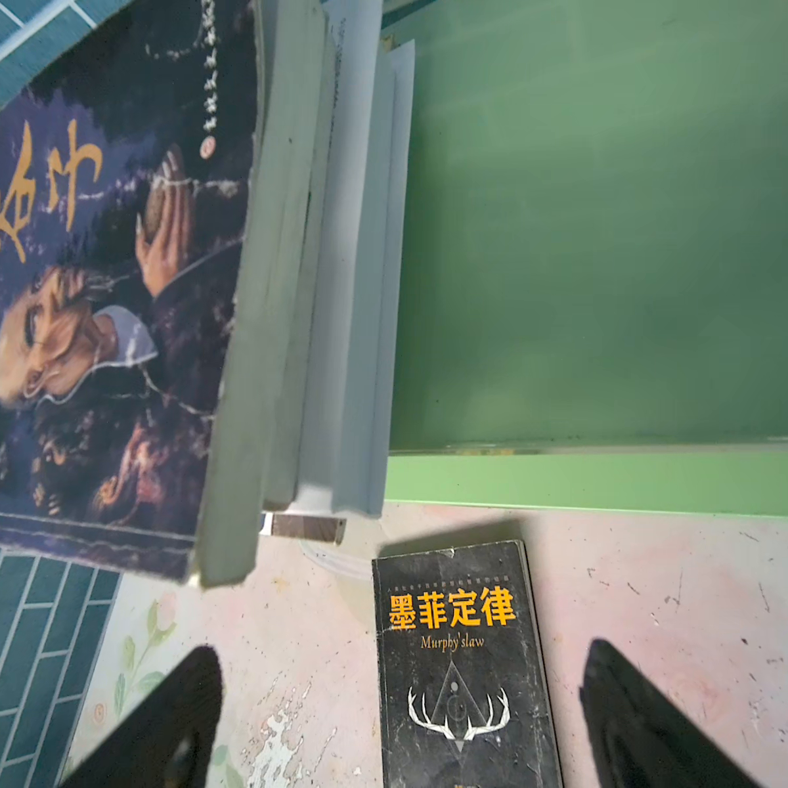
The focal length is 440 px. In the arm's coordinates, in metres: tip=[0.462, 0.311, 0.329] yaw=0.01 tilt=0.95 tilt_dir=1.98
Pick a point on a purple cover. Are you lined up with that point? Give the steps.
Purple cover: pixel (43, 444)
Spot straight below the gripper: (579, 619)
Error right in the image ≈ -0.093 m
Error up in the image ≈ 0.050 m
Image right, in the arm's axes = (cos(yaw), sin(yaw)) = (cos(0.01), sin(0.01)) = (1.000, 0.010)
Image up, in the arm's axes = (-sin(yaw), cos(yaw)) = (-0.010, 1.000)
Move = error right × image right + error up × image up = -0.093 × (1.000, 0.010) + 0.050 × (-0.010, 1.000) = (-0.093, 0.049) m
Target = tip + move = (0.462, 0.311) + (-0.093, 0.049) = (0.369, 0.360) m
Distance to move = √((-0.093)² + 0.049²) = 0.105 m
Lined up (within 0.02 m)? 0.105 ≥ 0.02, so no
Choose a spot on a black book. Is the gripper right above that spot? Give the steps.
Black book: pixel (463, 696)
Spot straight below the gripper: (579, 619)
Error right in the image ≈ -0.095 m
Error up in the image ≈ -0.054 m
Image right, in the arm's axes = (cos(yaw), sin(yaw)) = (cos(0.01), sin(0.01)) = (1.000, 0.010)
Image up, in the arm's axes = (-sin(yaw), cos(yaw)) = (-0.010, 1.000)
Move = error right × image right + error up × image up = -0.095 × (1.000, 0.010) + (-0.054) × (-0.010, 1.000) = (-0.094, -0.055) m
Target = tip + move = (0.462, 0.311) + (-0.094, -0.055) = (0.368, 0.256) m
Distance to move = √((-0.094)² + (-0.055)²) = 0.109 m
Lined up (within 0.02 m)? 0.109 ≥ 0.02, so no
